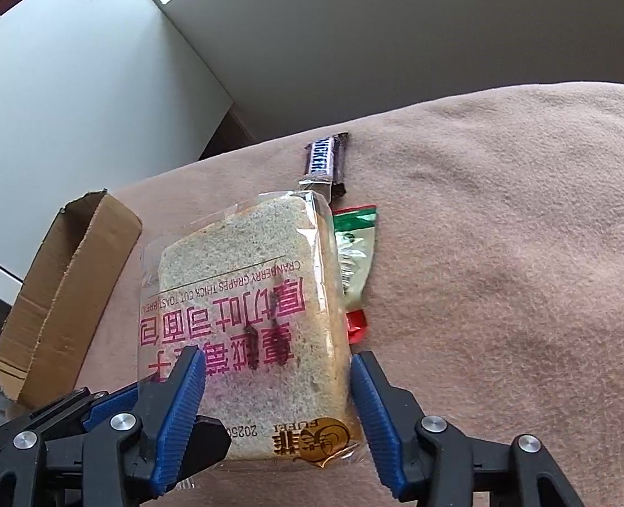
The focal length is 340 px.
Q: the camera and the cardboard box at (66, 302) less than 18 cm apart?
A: no
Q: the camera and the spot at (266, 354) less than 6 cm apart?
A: no
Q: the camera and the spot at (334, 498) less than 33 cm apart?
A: yes
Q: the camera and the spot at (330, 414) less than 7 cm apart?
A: no
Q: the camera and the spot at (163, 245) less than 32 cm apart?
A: yes
